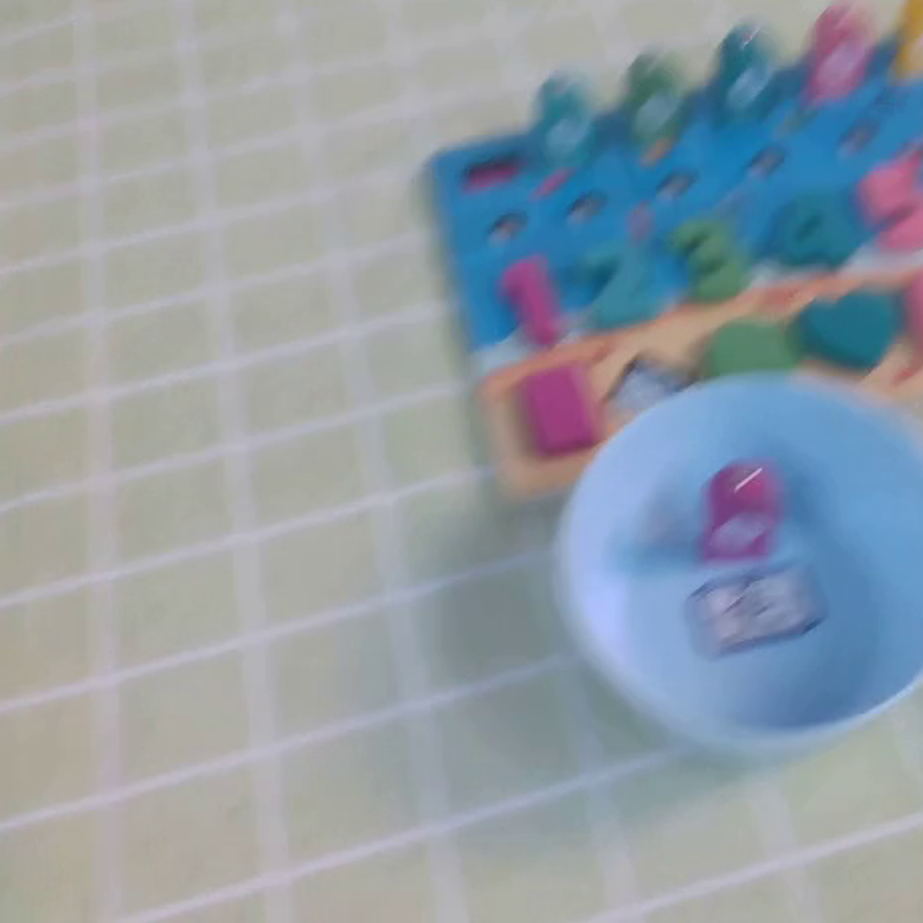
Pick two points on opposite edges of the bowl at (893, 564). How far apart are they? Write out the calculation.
Physical span ≈ 12.2 cm
Edge pixels: (617, 689), (918, 428)
Span in the image = √((918 − 617)² + (689 − 428)²) = 398 px
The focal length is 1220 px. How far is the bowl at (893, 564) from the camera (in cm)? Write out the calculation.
Distance from the camera = focal length × physical span ÷ span in the image = 1220 × 12.2 ÷ 398 = 37.4 cm
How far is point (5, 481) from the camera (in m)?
0.443
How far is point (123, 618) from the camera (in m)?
0.408
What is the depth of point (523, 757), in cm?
37.3
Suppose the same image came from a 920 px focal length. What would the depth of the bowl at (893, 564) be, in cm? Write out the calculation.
Distance from the camera = focal length × physical span ÷ span in the image = 920 × 12.2 ÷ 398 = 28.2 cm
